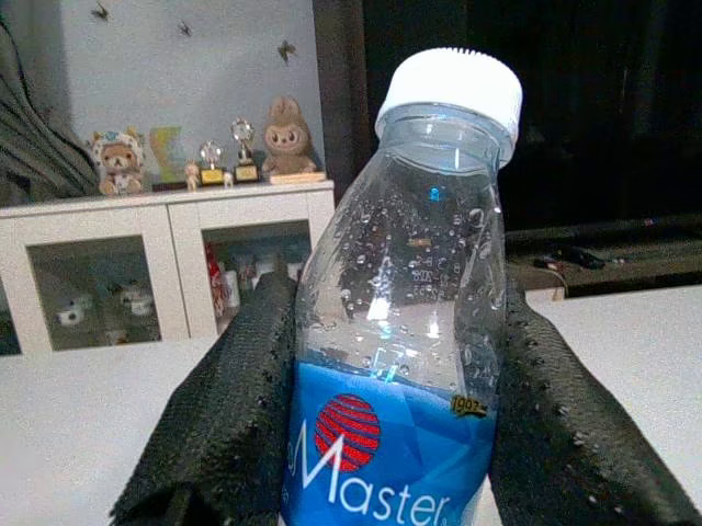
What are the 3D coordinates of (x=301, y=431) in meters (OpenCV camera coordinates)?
(-0.008, 0.028, 0.071)

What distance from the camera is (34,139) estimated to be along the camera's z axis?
1.097m

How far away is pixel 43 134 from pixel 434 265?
1.307 meters

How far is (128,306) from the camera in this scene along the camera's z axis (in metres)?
1.013

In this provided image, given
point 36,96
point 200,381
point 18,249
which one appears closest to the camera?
point 200,381

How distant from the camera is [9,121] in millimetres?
1082

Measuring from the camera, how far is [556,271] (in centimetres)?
106.4

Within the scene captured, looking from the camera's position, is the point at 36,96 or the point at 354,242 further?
the point at 36,96

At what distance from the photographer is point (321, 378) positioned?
70mm

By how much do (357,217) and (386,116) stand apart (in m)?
0.022

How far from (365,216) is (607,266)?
3.774ft

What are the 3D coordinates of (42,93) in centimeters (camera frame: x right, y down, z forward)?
(-76.7, -40.3, 108.7)

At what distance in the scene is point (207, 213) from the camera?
0.922 metres

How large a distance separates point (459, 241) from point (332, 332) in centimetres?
2.8

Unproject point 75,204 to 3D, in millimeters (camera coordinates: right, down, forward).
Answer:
(-562, -106, 892)

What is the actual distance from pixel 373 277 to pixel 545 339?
0.030 meters

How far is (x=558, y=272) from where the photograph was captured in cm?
105.9

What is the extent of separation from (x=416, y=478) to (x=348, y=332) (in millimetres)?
24

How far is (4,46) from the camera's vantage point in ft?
3.272

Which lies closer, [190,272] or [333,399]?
[333,399]

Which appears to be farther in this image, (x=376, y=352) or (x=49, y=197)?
(x=49, y=197)

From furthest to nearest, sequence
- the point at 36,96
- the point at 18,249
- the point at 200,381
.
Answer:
1. the point at 36,96
2. the point at 18,249
3. the point at 200,381

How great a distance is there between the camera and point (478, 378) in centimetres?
7.2
